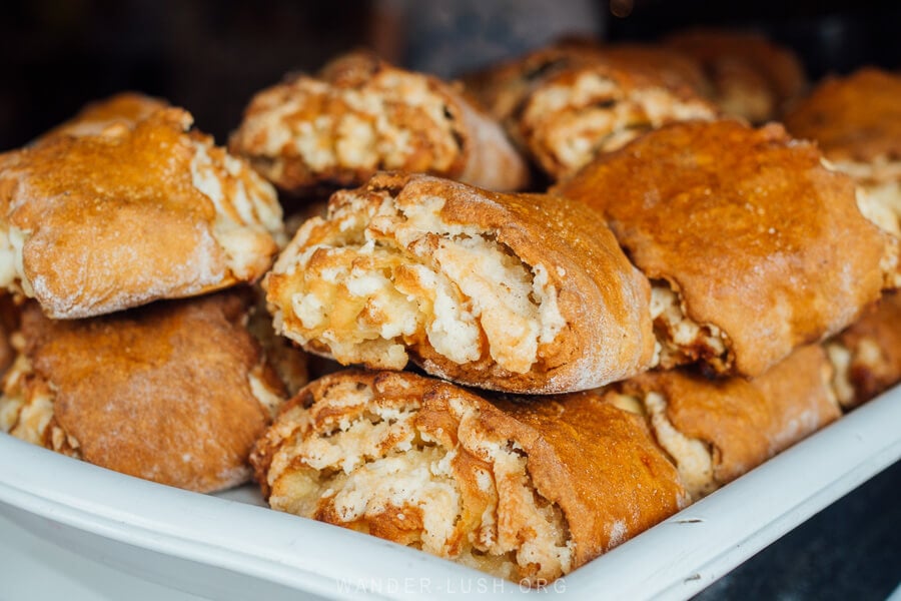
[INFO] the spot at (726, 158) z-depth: 37.8 centimetres
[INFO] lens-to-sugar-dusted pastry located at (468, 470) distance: 30.1 centimetres
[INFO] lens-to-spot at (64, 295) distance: 32.9 centimetres
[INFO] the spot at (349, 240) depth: 33.4 centimetres
